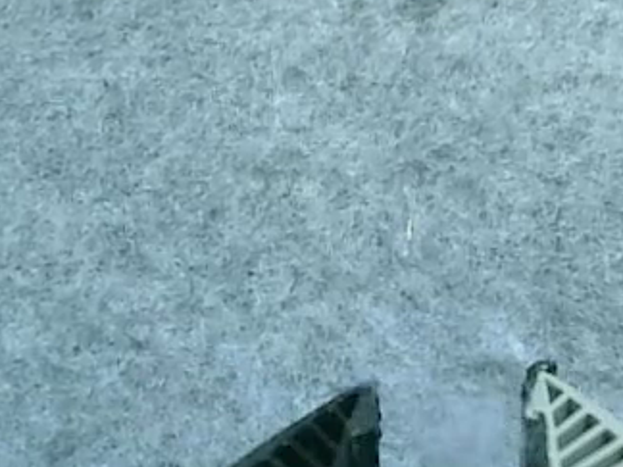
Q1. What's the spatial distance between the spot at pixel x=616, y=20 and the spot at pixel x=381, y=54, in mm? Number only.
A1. 50

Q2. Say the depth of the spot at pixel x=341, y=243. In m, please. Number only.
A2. 0.176

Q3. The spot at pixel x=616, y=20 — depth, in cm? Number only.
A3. 17.4

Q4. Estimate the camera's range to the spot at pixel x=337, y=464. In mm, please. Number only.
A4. 114

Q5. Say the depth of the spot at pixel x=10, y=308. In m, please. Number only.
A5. 0.193

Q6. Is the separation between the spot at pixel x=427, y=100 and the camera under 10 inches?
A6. Yes

